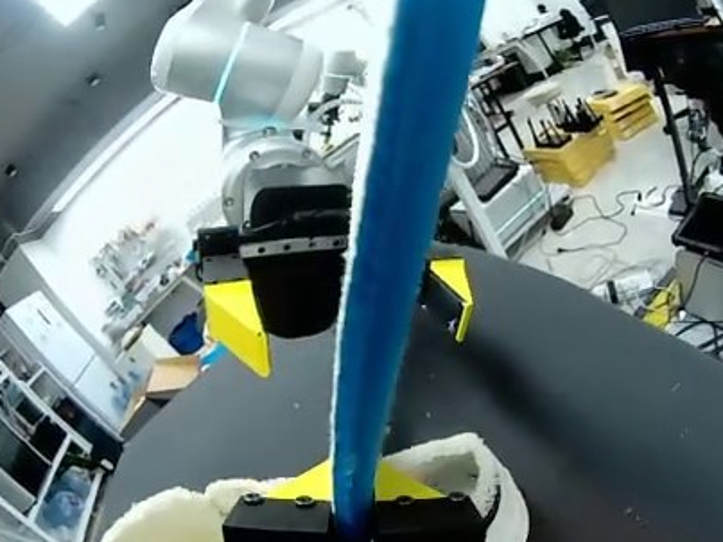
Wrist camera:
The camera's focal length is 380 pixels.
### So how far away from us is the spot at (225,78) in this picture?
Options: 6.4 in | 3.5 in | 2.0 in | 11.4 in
11.4 in

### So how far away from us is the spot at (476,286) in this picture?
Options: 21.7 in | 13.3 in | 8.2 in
13.3 in

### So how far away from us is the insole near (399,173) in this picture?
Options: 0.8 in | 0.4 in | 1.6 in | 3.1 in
1.6 in

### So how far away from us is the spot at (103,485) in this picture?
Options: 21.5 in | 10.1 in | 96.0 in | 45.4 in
96.0 in

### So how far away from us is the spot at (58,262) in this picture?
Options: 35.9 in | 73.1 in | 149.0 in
149.0 in

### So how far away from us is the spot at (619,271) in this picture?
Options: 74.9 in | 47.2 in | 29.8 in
47.2 in

